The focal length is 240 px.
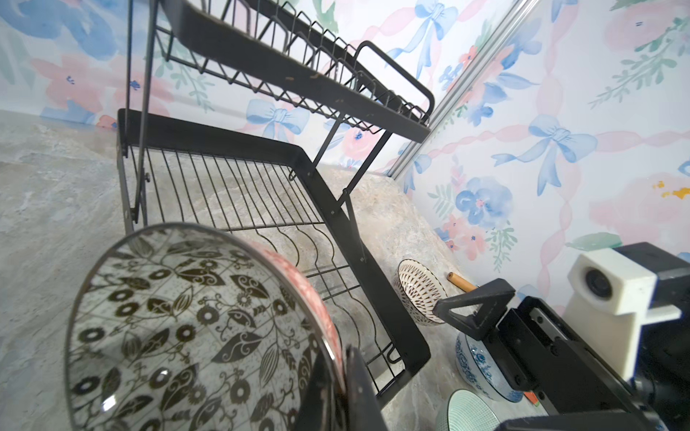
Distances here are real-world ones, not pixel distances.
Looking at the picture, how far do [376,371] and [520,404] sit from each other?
0.32 metres

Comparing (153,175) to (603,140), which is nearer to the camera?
(153,175)

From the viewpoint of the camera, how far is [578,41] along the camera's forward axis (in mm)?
597

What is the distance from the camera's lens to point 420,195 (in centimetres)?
86.3

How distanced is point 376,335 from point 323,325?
32.9 centimetres

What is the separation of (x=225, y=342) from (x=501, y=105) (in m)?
0.84

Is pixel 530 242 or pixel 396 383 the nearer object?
pixel 396 383

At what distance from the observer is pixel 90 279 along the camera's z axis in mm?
99

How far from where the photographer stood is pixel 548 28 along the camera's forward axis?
634mm

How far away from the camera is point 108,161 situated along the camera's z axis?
0.31 meters

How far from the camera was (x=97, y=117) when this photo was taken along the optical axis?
35.5 cm

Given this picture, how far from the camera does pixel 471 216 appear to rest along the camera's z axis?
2.471 ft

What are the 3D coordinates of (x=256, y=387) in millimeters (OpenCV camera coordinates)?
(-45, 82, 122)

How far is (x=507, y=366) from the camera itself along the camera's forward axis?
231mm

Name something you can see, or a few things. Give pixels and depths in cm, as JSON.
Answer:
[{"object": "flowered bowl", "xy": [192, 329], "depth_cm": 12.7}]

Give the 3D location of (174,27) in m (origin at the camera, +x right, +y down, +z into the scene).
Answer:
(-0.080, -0.083, 0.115)

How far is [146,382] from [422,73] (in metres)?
0.76

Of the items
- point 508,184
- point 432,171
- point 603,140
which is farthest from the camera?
point 432,171
